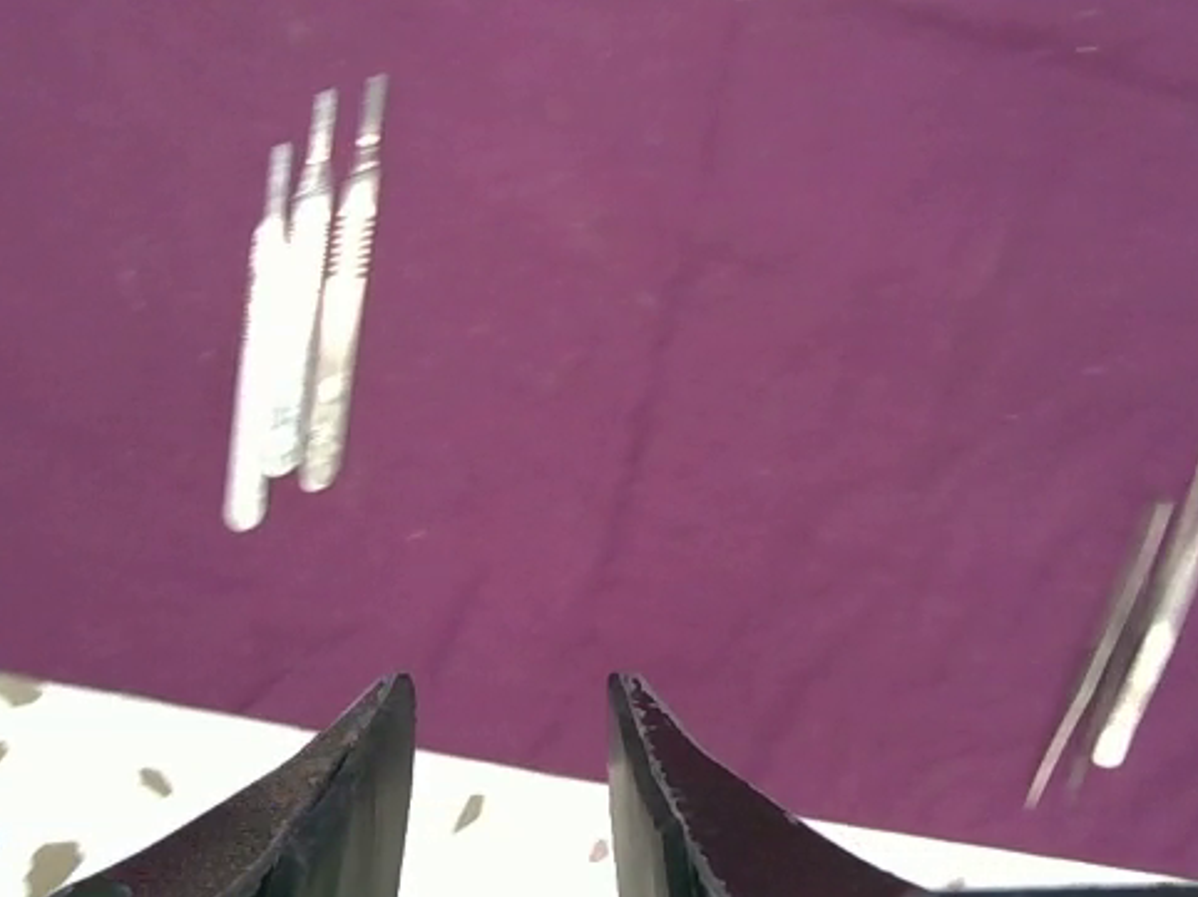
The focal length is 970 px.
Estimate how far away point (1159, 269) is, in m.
0.371
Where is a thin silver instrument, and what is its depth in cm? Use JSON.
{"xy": [359, 202], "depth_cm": 31.8}
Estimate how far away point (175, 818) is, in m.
0.333
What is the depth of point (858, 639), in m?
0.366
